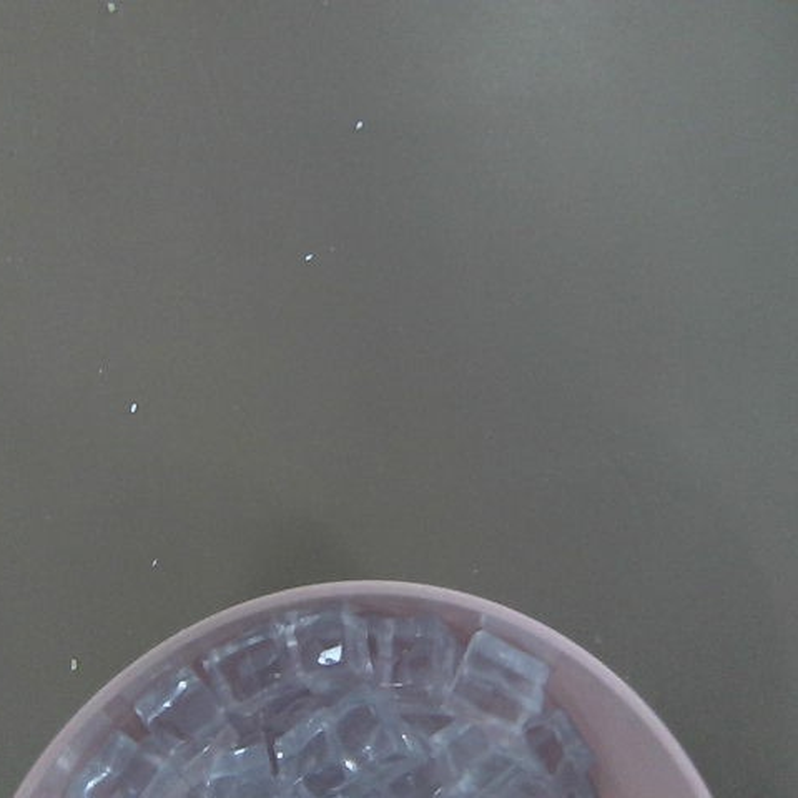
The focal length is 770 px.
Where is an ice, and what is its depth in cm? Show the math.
Position in the image: (499, 685)
Edges: (461, 665), (543, 701)
Span in pixels = sqrt((543 - 461)^2 + (701 - 665)^2) = 90 px
Physical span ≈ 2.5 cm
Depth = focal length * physical span / span in pixels = 770 * 2.5 / 90 = 21.4 cm
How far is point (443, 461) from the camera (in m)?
0.31
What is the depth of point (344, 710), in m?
0.24
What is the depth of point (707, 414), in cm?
32.4
